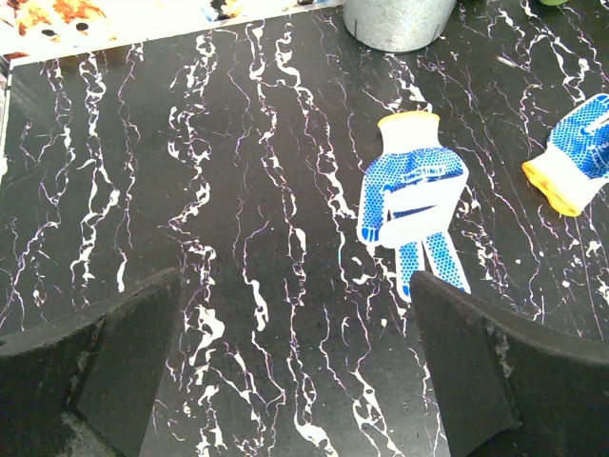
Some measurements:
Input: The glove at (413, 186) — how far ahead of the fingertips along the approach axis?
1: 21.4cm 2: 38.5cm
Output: 1
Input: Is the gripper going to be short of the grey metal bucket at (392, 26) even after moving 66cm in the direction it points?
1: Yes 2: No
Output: 2
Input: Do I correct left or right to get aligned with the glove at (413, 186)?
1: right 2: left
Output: 1
